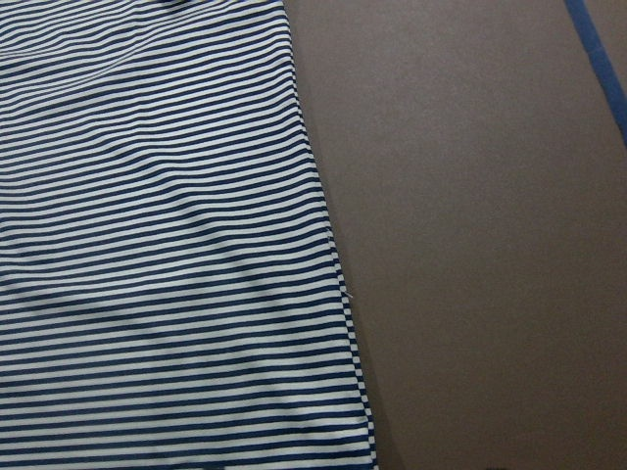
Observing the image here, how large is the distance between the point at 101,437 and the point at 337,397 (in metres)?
0.13

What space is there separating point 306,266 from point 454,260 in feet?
0.26

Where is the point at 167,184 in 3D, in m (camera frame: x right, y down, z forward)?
(-0.091, -0.030, 0.280)

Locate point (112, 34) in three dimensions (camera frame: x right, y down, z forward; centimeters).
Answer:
(-14.4, -14.1, 32.1)

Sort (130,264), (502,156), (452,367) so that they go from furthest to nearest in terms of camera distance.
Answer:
(130,264), (502,156), (452,367)

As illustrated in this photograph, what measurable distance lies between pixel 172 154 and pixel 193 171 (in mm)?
20

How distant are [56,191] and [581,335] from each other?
0.32 m

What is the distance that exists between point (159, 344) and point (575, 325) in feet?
0.72

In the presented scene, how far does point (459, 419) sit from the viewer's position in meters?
0.22

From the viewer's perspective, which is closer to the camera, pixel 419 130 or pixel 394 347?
pixel 394 347

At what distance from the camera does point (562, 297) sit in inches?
8.89

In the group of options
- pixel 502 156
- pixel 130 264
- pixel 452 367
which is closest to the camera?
pixel 452 367

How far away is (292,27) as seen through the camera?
0.984 ft

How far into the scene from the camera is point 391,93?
273 mm

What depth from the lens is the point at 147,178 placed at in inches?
11.26

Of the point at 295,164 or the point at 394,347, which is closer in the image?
the point at 394,347

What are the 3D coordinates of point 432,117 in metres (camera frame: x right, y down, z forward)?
(0.069, -0.067, 0.264)

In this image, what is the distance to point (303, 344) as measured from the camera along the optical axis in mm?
240

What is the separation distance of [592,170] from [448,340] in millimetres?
118

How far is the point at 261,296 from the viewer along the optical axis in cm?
25.1

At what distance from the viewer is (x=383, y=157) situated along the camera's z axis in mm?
264

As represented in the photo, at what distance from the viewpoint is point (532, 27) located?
26.7cm

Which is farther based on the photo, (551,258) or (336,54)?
(336,54)
